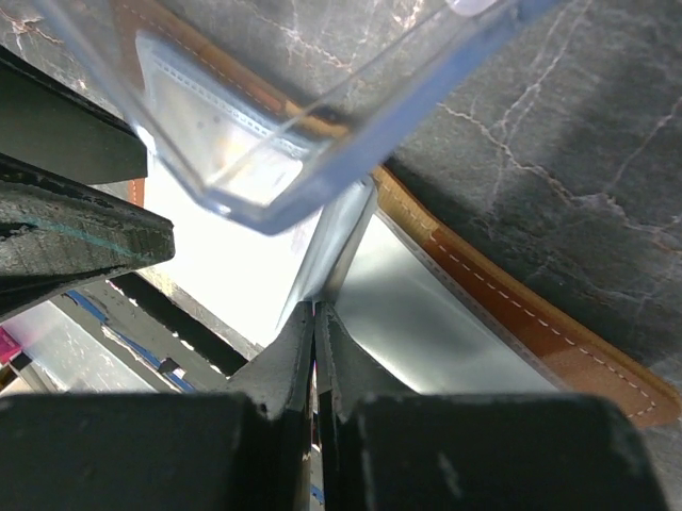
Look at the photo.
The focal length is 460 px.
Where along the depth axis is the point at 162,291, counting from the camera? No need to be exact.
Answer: 22 cm
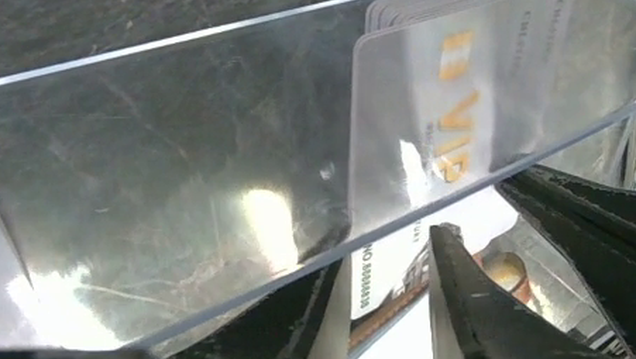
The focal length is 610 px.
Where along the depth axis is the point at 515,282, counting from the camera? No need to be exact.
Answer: 24 cm
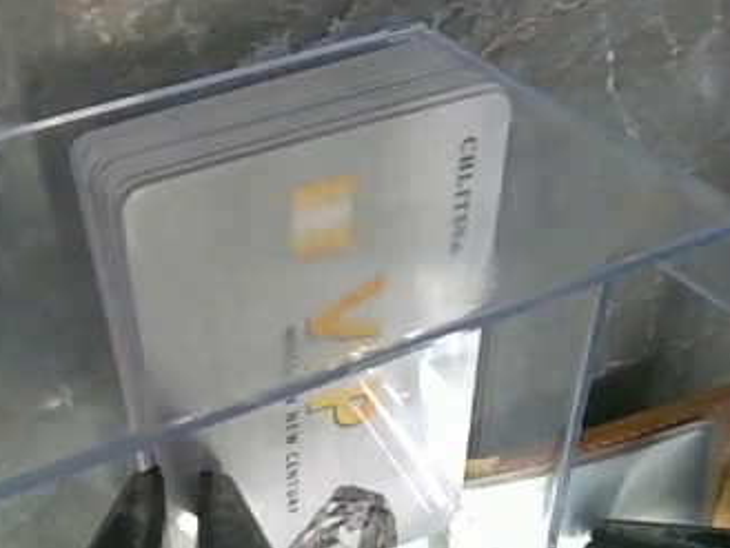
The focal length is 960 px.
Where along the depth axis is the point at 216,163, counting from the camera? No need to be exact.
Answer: 13 cm
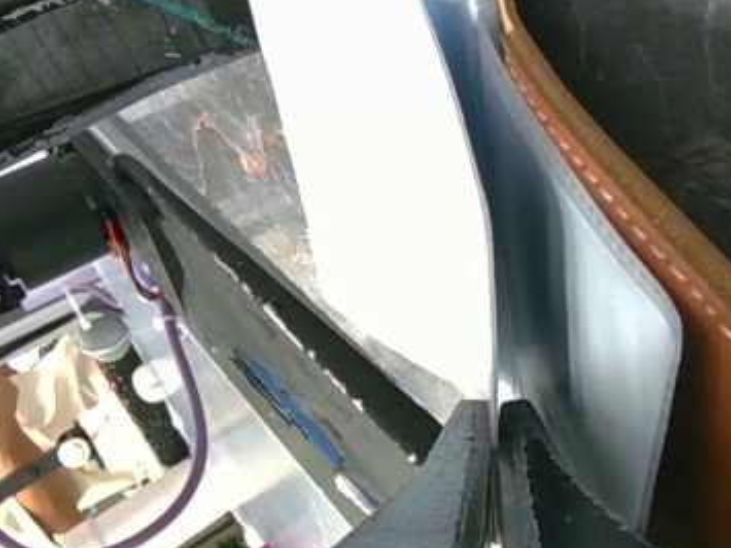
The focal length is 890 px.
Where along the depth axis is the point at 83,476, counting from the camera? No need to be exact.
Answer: 155 cm
